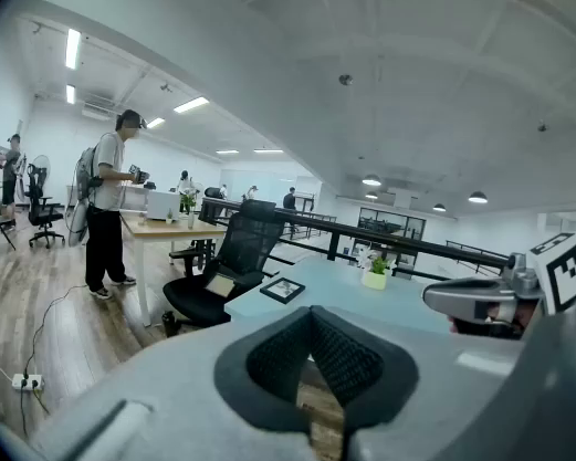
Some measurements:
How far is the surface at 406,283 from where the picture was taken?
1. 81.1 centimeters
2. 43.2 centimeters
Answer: 1.
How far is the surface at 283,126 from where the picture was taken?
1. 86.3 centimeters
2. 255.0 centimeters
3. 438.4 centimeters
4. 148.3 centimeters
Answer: 2.
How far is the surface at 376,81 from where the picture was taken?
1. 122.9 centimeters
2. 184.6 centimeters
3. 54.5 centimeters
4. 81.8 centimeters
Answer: 2.
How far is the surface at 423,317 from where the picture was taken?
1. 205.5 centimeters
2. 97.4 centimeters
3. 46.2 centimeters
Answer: 3.
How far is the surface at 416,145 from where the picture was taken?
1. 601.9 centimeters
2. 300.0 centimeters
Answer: 2.
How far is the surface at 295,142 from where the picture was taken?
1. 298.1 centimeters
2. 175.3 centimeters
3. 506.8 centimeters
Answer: 1.
